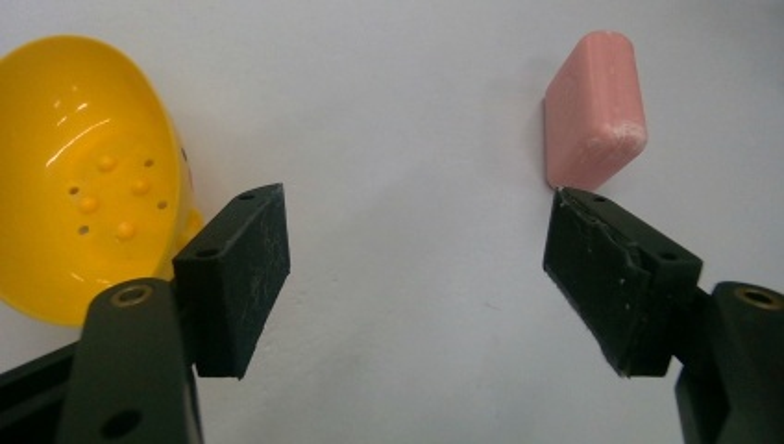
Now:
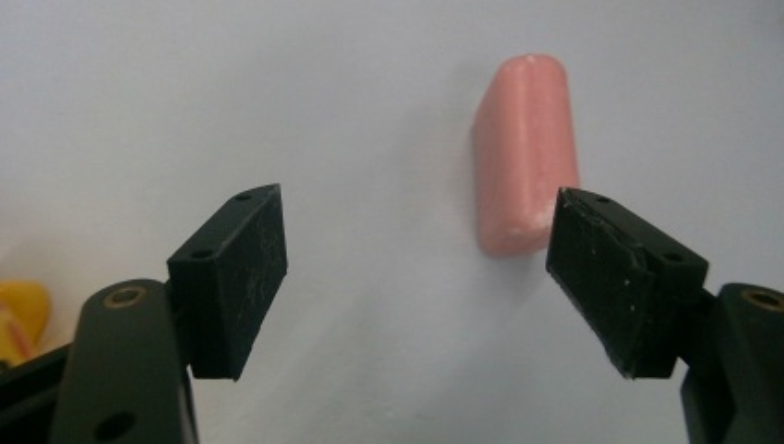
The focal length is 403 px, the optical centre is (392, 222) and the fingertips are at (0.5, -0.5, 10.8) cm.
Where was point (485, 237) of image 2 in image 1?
[553, 171]
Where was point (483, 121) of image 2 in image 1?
[558, 83]
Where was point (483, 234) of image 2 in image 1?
[551, 170]
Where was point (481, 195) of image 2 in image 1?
[551, 140]
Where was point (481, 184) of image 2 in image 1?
[552, 131]
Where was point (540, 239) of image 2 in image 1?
[615, 150]
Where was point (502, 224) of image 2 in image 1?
[577, 143]
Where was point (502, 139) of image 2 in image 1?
[582, 82]
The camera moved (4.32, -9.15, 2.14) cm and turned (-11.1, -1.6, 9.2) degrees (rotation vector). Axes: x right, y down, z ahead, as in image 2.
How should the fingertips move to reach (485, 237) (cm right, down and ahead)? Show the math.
In image 1: (553, 171)
Lens distortion: small
Corrected for the turn = (553, 171) rotated by (11.1, 1.6, -9.2) degrees = (558, 60)
Disparity in y = 60 - 237 = -177 px
Pixels from centre = 60 - 222 = -162 px
Depth = (focal length * move down - pixels from centre * move ahead) / disparity = (403 * (-9.15) - (-162) * 2.14) / (-177) = (-3687.45 - (-346.68)) / (-177) = -3340.77 / (-177) = 18.9 cm
Right of the camera = (x - centre x) * depth / focal length = (485 - 392) * 18.9 / 403 = 4.4 cm
Down from the camera = (y - centre y) * depth / focal length = (237 - 222) * 18.9 / 403 = 0.7 cm
Offset = (right, down, depth) - fingertips = (4.4, 0.7, 18.9) - (0.5, -0.5, 10.8) = (3.9, 1.2, 8.1) cm
Between the fingers? no
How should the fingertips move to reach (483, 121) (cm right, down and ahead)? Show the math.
In image 1: (558, 83)
Lens distortion: small
Corrected for the turn = (558, 83) rotated by (11.1, 1.6, -9.2) degrees = (555, -44)
Disparity in y = -44 - 121 = -165 px
Pixels from centre = -44 - 222 = -266 px
Depth = (focal length * move down - pixels from centre * move ahead) / disparity = (403 * (-9.15) - (-266) * 2.14) / (-165) = (-3687.45 - (-569.24)) / (-165) = -3118.21 / (-165) = 18.9 cm
Right of the camera = (x - centre x) * depth / focal length = (483 - 392) * 18.9 / 403 = 4.3 cm
Down from the camera = (y - centre y) * depth / focal length = (121 - 222) * 18.9 / 403 = -4.7 cm
Offset = (right, down, depth) - fingertips = (4.3, -4.7, 18.9) - (0.5, -0.5, 10.8) = (3.8, -4.2, 8.1) cm
Between the fingers? no
